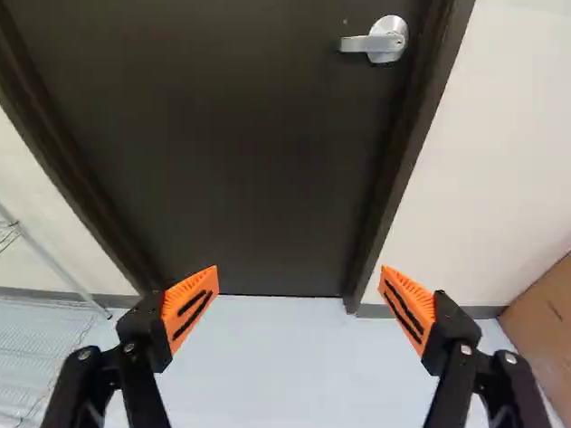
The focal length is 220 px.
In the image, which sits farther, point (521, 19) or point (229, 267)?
point (229, 267)

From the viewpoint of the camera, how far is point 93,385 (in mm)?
101

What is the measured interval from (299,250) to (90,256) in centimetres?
89.5

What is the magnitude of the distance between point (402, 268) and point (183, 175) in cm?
89.3

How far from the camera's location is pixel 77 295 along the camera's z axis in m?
1.053

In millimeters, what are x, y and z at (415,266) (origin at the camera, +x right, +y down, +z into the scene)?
(531, 215, 849)

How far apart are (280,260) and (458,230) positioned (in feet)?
2.255

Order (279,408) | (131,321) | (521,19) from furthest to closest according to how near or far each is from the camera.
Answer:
(279,408) > (521,19) > (131,321)

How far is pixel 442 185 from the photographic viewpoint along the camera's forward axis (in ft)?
2.113

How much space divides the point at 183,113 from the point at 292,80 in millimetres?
304

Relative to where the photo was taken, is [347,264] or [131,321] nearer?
[131,321]

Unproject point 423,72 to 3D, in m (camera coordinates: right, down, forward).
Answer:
(0.288, -0.293, 0.445)

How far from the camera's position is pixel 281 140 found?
62.0 centimetres

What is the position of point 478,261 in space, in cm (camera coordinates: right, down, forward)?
(75.5, 18.9, 80.1)

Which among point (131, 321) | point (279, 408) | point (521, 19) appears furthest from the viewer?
point (279, 408)

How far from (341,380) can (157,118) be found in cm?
111.0

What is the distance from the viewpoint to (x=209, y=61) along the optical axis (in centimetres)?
51.9

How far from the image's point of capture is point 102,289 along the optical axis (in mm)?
1045

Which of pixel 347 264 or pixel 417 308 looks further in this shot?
pixel 347 264

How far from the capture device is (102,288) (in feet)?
3.421

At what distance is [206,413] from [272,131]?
3.188 ft

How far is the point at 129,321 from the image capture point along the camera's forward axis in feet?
0.370

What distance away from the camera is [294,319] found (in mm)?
1012
